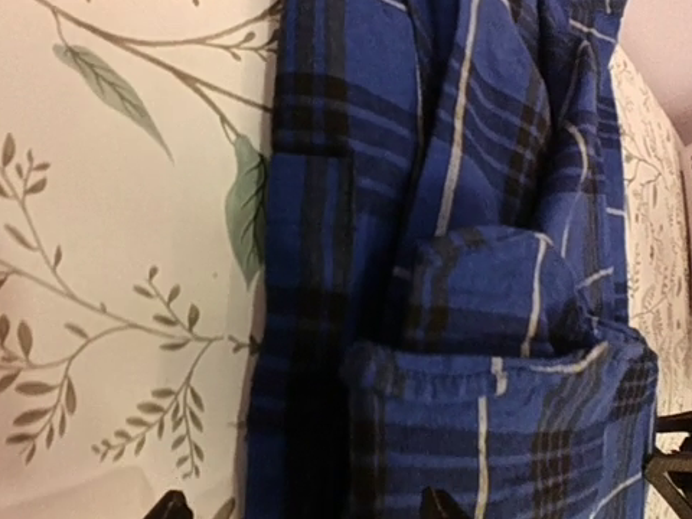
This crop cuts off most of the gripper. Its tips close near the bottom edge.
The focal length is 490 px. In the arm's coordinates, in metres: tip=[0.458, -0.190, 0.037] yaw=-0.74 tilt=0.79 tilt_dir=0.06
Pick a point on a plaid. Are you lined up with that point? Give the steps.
Plaid: pixel (451, 349)
Going straight down, the gripper lands at: (230, 468)
Gap right in the picture ≈ 0.052 m
Gap up in the picture ≈ 0.032 m
Picture right, in the arm's axes = (cos(yaw), sin(yaw)) = (cos(-0.74), sin(-0.74)) = (0.738, -0.674)
Picture up, in the arm's axes = (-sin(yaw), cos(yaw)) = (0.674, 0.738)
Move = gap right * picture right + gap up * picture up = 0.052 * (0.738, -0.674) + 0.032 * (0.674, 0.738) = (0.060, -0.011) m
Goal = tip + move = (0.458, -0.190) + (0.060, -0.011) = (0.518, -0.201) m
Distance to move = sqrt(0.060^2 + (-0.011)^2) = 0.061 m
Lined up (within 0.02 m)? 0.061 >= 0.02, so no
